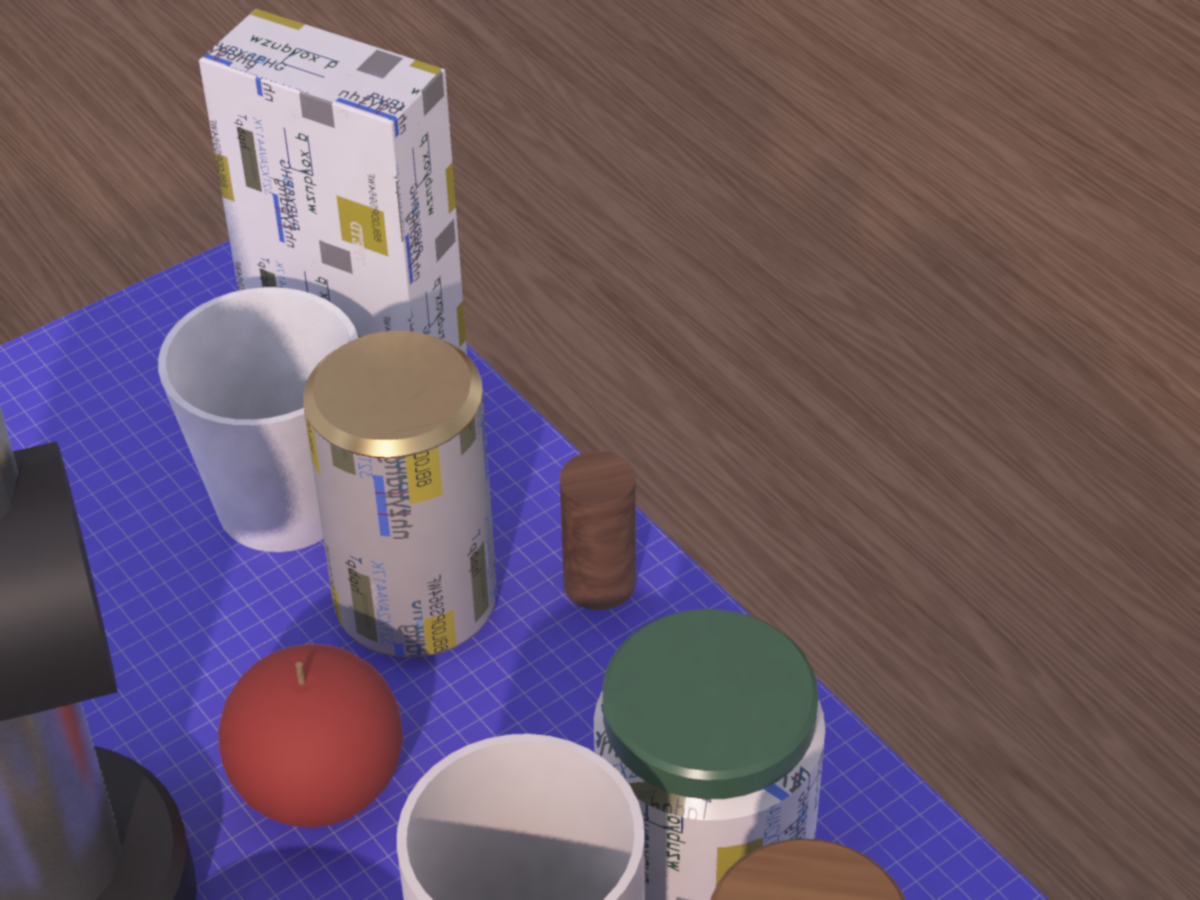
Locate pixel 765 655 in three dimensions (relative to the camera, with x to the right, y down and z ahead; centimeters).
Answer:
(5.6, 7.0, 77.2)

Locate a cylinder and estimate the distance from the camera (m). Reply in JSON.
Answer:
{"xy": [598, 529], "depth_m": 0.883}

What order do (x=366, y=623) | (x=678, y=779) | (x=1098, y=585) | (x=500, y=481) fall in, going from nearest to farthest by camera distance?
(x=678, y=779)
(x=366, y=623)
(x=500, y=481)
(x=1098, y=585)

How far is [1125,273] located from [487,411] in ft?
3.85

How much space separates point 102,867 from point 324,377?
0.631 ft

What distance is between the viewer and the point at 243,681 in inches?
32.53

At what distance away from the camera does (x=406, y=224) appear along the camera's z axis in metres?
0.90

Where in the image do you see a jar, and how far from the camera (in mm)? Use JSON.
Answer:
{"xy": [712, 743], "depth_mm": 747}

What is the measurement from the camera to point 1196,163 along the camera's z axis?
7.050ft

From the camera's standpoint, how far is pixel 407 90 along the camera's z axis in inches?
34.32

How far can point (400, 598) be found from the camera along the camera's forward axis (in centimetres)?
87.1

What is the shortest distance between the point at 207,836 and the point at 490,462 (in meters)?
0.21

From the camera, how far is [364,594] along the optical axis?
875 mm

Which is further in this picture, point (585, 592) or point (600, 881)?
point (585, 592)

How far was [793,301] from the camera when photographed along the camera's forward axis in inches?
79.59

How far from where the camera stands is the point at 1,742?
70.5 centimetres

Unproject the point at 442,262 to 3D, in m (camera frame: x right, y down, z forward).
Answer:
(-0.065, -0.077, 0.938)

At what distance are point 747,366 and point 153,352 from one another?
0.99 m

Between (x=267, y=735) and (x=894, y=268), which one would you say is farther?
(x=894, y=268)
